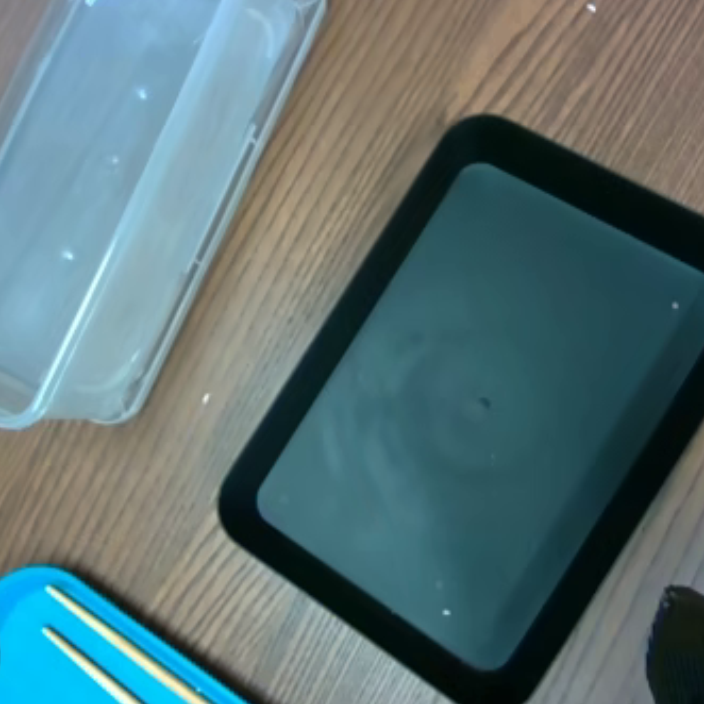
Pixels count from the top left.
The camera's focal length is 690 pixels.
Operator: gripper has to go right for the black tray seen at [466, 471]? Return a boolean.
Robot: true
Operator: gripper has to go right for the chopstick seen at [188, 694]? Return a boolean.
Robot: false
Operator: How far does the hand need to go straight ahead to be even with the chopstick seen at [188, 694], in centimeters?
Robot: 20.8 cm
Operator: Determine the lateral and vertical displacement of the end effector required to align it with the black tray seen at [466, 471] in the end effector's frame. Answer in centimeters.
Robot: right: 8.1 cm and down: 14.0 cm
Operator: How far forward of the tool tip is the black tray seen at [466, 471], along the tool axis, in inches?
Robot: 10.0 in
